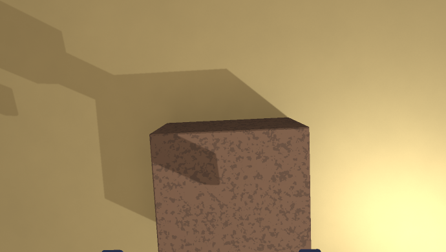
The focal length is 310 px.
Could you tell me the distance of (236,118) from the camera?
248mm

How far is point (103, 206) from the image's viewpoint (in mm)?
257

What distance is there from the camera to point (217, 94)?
0.25 metres

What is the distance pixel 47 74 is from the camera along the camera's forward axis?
24.4cm

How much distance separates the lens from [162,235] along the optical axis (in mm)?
195

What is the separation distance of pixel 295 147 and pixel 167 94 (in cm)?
11.2

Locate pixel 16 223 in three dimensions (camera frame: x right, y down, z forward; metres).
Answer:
(-0.176, 0.083, 0.259)

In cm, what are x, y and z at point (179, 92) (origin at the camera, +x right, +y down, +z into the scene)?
(-3.5, -2.7, 24.6)

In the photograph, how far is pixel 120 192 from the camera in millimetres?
256

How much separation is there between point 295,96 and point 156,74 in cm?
11.0

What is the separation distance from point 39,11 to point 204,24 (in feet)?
0.42

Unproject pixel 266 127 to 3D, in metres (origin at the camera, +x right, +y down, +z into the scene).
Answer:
(0.027, 0.001, 0.193)

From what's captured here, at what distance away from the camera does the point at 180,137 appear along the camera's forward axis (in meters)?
0.19

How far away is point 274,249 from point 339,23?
16.9 centimetres

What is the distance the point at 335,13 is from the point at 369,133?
3.77 inches

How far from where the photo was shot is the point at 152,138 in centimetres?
18.7

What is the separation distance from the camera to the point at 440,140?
25.0cm
